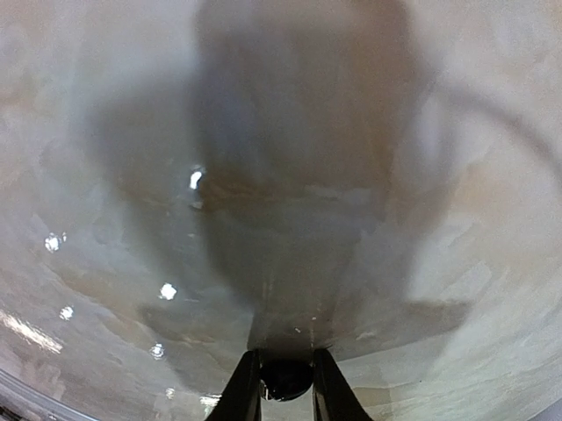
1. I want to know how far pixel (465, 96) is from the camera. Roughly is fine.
5 centimetres
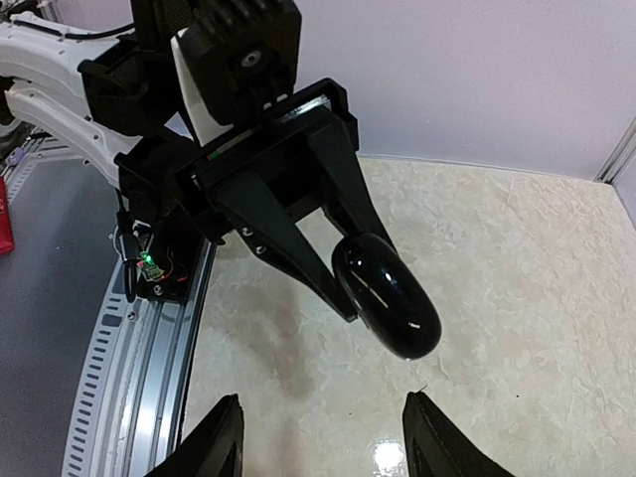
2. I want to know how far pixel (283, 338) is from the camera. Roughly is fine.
35 centimetres
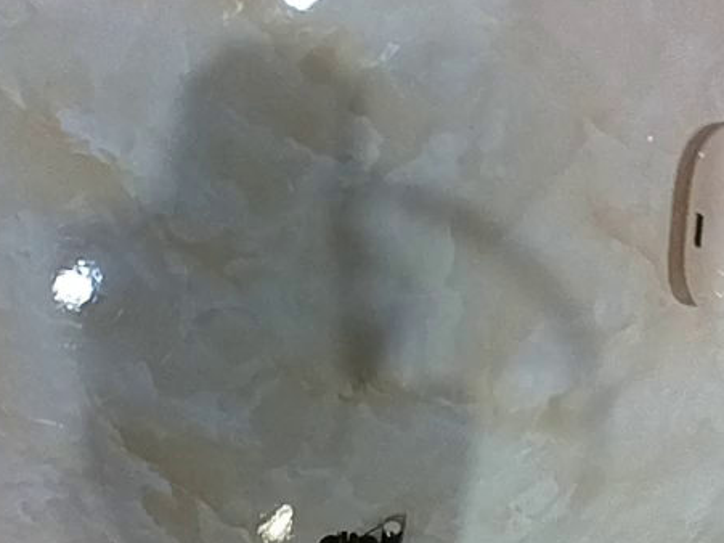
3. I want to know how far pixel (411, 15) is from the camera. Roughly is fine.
11 centimetres
